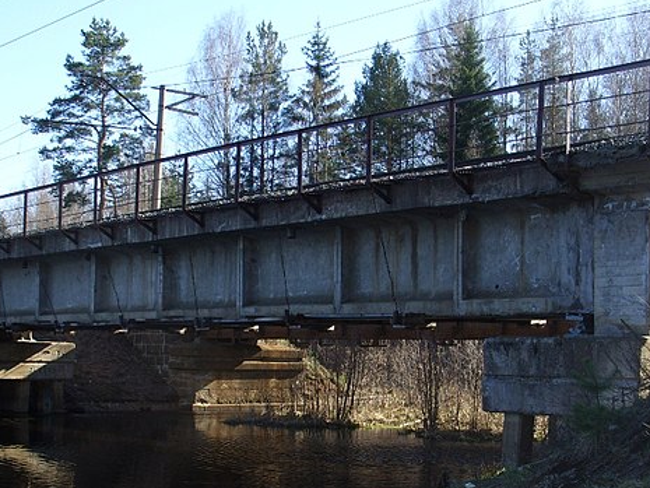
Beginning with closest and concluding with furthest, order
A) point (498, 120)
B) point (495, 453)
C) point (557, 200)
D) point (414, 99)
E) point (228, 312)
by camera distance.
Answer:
1. point (557, 200)
2. point (228, 312)
3. point (495, 453)
4. point (498, 120)
5. point (414, 99)

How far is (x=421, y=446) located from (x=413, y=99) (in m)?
25.5

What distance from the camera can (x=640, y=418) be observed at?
11.3m

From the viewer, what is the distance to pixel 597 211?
48.5ft

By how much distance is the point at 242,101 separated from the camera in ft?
181

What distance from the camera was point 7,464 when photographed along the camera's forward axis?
81.5ft

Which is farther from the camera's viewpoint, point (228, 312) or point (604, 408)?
point (228, 312)

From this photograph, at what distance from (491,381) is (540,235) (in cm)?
237

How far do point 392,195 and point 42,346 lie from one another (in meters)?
23.4

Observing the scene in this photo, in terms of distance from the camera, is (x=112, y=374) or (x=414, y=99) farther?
(x=414, y=99)

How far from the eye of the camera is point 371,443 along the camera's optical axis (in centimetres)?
2973

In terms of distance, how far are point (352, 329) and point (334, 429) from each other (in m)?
12.1

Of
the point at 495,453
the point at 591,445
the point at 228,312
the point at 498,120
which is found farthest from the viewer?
the point at 498,120

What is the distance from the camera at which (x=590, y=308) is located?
14661 millimetres

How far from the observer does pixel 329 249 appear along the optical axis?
19.5m

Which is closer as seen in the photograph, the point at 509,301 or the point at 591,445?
the point at 591,445

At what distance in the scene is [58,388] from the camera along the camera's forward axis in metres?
38.8

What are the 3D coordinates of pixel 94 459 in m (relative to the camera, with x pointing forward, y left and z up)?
(26.13, 5.98, -5.58)

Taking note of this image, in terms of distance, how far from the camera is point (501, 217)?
16412 mm

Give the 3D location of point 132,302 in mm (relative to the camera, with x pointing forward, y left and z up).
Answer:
(25487, 4829, -1471)

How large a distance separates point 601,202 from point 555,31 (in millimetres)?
36770

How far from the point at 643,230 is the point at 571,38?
37.8m

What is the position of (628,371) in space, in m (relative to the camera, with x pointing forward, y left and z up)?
(13.77, -4.12, -1.73)
